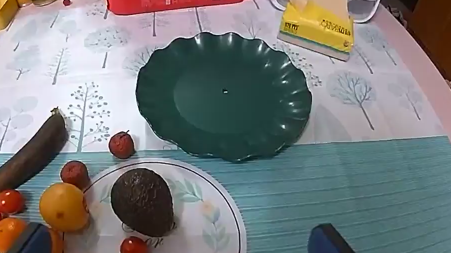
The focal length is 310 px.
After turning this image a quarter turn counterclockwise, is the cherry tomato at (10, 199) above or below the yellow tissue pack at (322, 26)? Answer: Below.
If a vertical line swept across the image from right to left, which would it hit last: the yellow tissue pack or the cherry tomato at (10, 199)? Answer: The cherry tomato.
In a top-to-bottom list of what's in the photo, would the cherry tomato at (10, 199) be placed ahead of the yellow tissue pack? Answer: No.
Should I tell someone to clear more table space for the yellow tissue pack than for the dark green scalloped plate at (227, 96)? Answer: No.
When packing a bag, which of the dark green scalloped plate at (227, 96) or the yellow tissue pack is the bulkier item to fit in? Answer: The dark green scalloped plate.
